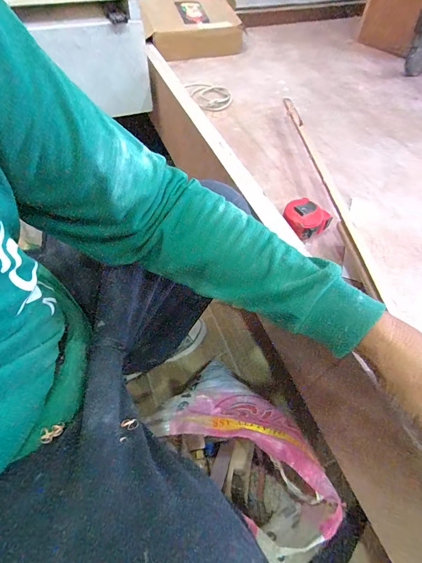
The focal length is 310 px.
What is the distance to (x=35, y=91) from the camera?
0.691 ft

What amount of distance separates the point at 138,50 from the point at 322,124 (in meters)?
0.483

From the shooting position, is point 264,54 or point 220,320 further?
point 264,54

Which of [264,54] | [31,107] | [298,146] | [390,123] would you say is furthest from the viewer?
[264,54]

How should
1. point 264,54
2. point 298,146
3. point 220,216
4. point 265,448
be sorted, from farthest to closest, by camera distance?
point 264,54, point 298,146, point 265,448, point 220,216

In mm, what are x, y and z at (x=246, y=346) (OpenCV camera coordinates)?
(90, 165, 777)

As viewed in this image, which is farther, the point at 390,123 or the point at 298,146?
the point at 390,123

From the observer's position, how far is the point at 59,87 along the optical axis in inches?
8.77

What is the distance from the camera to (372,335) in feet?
0.831

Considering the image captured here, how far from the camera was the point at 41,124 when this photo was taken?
22.0 centimetres

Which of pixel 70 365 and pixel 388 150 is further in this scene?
pixel 388 150

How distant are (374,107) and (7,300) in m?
0.915

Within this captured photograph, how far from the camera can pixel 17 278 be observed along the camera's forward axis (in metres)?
0.266

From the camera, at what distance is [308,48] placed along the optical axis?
40.12 inches

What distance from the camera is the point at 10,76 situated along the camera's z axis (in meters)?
0.197

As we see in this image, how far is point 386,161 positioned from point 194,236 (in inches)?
22.09

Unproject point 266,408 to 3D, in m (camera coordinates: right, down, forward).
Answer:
(0.106, 0.242, 0.584)

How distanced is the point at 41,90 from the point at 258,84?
816 millimetres

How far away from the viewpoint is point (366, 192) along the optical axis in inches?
22.97

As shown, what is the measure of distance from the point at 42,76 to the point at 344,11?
165.6cm

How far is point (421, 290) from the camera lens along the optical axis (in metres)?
0.393

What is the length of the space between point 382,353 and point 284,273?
10.3 centimetres

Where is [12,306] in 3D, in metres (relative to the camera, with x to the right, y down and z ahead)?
(-0.171, 0.022, 0.263)
